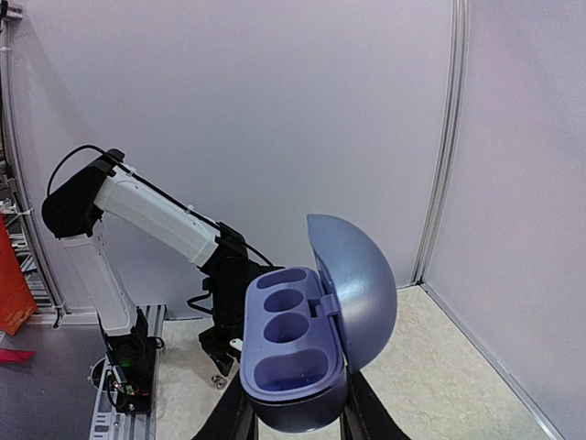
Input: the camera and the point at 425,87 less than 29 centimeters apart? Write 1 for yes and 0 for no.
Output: 0
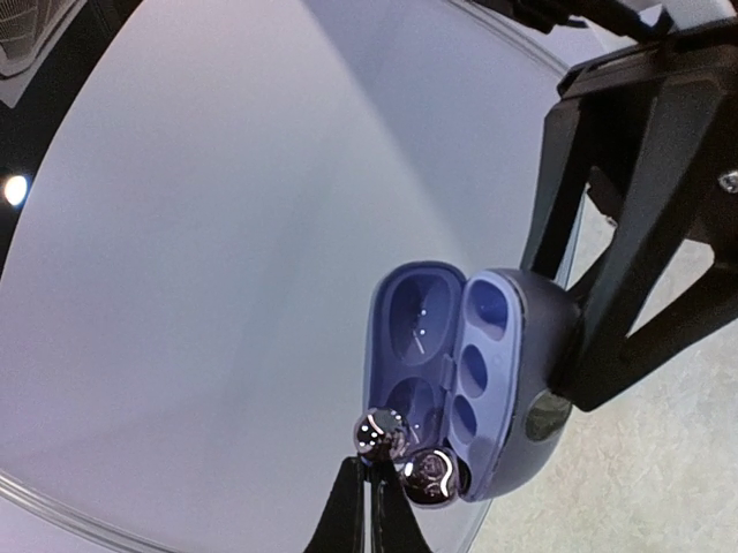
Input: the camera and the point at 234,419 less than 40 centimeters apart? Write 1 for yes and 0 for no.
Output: 0
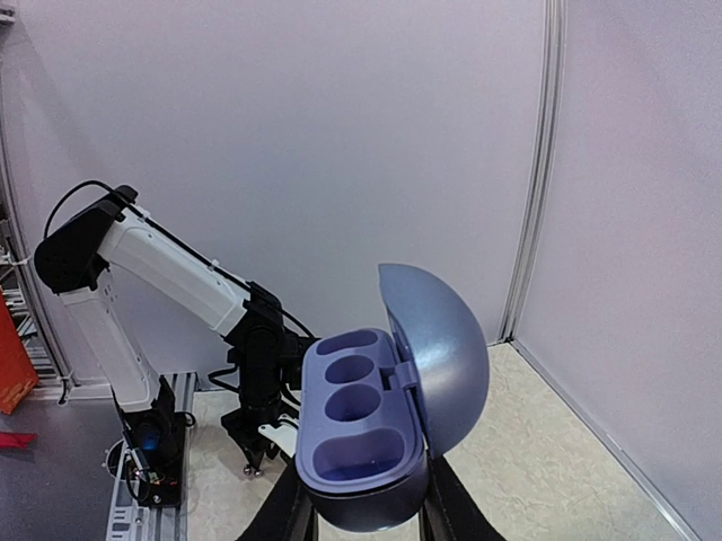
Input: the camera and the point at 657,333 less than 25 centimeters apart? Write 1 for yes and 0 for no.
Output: 0
